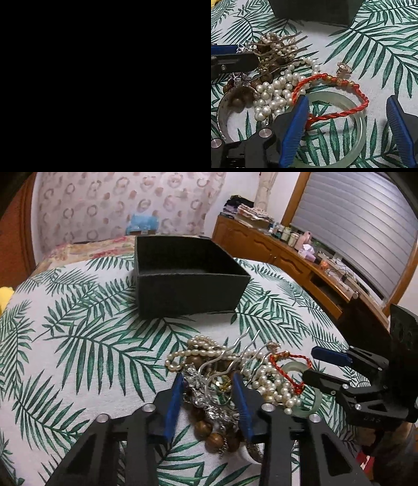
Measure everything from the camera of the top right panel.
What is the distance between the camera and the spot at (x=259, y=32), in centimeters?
25.2 centimeters.
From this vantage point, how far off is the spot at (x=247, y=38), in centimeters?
25.1 centimeters.
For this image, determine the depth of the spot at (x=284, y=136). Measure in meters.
0.085 meters.
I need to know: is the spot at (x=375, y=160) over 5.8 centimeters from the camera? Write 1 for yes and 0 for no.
1
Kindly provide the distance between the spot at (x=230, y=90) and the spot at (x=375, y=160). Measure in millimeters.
153 millimeters.
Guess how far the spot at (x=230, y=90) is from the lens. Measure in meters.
0.175 meters.
